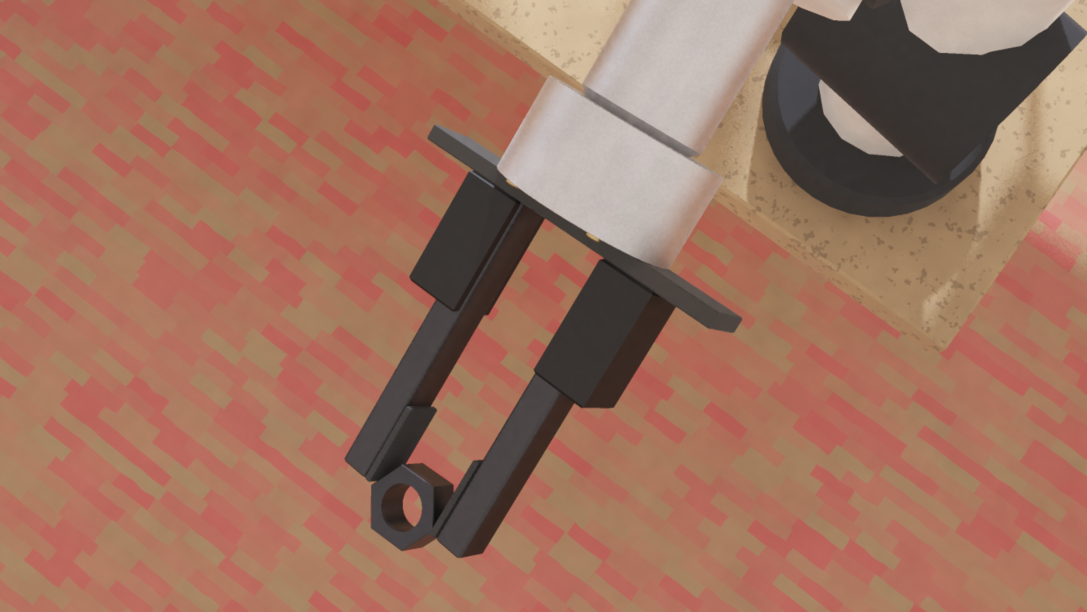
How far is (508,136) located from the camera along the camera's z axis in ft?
5.19

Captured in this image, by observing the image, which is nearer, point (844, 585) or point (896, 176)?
point (896, 176)

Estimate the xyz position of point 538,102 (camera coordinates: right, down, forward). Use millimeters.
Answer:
(-2, -65, 396)

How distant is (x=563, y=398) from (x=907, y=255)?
0.42 metres

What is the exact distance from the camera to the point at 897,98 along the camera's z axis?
0.63 meters

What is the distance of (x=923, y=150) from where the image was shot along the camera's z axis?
2.102 ft

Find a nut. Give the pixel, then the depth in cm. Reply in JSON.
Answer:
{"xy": [391, 505], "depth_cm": 43.7}

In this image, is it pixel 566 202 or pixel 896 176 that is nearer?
pixel 566 202

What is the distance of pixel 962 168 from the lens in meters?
0.73

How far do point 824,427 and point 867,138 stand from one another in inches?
33.51

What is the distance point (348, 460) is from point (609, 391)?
0.10 metres

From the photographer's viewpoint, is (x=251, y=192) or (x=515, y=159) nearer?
(x=515, y=159)

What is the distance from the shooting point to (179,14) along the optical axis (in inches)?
63.47

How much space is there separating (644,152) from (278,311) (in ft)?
4.01

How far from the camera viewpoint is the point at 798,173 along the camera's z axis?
0.75m

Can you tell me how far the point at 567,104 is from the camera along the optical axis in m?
0.38

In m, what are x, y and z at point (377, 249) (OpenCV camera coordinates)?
(-0.207, -0.070, 1.556)

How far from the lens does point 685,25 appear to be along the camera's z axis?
0.38 meters
